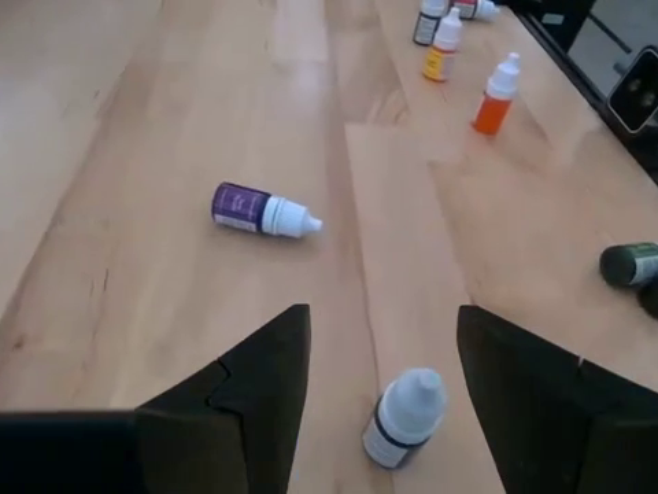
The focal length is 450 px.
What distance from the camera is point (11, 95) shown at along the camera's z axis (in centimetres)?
26.8

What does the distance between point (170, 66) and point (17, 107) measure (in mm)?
98

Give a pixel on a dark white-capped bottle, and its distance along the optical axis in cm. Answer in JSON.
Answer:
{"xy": [405, 415], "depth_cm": 12.6}

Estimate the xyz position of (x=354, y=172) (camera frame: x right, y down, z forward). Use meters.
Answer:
(0.015, -0.043, 0.258)

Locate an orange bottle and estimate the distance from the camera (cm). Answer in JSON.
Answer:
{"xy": [495, 95], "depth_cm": 27.5}

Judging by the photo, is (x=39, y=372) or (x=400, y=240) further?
(x=400, y=240)

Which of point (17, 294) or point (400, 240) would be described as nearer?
point (17, 294)

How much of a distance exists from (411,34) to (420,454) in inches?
14.56

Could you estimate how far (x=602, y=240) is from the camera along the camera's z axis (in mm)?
244

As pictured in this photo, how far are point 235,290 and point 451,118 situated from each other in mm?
207

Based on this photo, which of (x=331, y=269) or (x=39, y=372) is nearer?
(x=39, y=372)

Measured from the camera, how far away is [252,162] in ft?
0.830

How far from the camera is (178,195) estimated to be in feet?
0.748

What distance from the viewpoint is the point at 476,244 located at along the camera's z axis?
22.9 centimetres

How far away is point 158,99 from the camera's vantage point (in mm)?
284

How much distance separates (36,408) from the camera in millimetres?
152

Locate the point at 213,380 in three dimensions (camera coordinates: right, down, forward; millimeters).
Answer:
(-18, 21, 69)

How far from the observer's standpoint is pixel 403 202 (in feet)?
0.805

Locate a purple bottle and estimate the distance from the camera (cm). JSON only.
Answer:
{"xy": [263, 213], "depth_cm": 20.4}

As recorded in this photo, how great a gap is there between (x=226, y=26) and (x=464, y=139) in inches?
8.54
